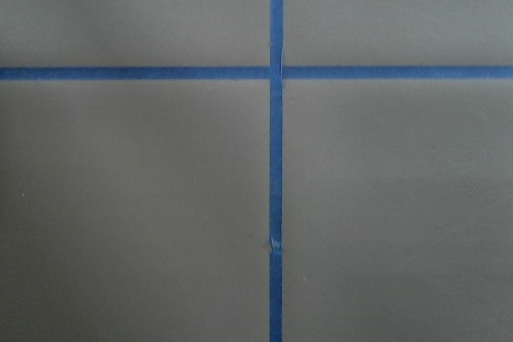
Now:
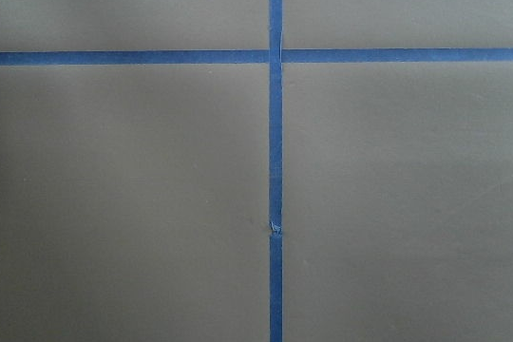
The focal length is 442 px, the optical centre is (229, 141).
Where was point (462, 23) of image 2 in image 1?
[464, 40]
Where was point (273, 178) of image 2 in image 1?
[273, 195]
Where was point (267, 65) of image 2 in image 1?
[268, 81]
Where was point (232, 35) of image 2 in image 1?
[232, 51]
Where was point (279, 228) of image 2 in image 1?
[279, 245]
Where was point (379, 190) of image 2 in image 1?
[380, 207]
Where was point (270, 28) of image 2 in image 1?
[271, 45]
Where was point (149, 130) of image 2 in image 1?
[149, 147]
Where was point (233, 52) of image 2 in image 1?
[233, 69]
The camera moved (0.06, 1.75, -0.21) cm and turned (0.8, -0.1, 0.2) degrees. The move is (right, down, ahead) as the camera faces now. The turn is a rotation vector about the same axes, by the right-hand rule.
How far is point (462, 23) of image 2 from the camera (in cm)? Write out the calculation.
In image 1: (464, 40)
Lens distortion: small
With the camera's turn undone = (464, 40) rotated by (-0.8, 0.1, -0.2) degrees = (464, 46)
Parallax in y = 46 - 23 = 23 px
Pixels from centre = 46 - 141 = -95 px
Depth = (focal length · move down - pixels from centre · move ahead) / parallax = (442 · 1.75 - (-95) · (-0.21)) / 23 = (773.5 - 19.95) / 23 = 753.55 / 23 = 32.8 cm
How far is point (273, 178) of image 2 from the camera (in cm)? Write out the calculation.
In image 1: (273, 195)
Lens distortion: small
With the camera's turn undone = (273, 195) rotated by (-0.8, 0.1, -0.2) degrees = (274, 201)
Parallax in y = 201 - 178 = 23 px
Pixels from centre = 201 - 141 = 60 px
Depth = (focal length · move down - pixels from centre · move ahead) / parallax = (442 · 1.75 - 60 · (-0.21)) / 23 = (773.5 - (-12.6)) / 23 = 786.1 / 23 = 34.2 cm
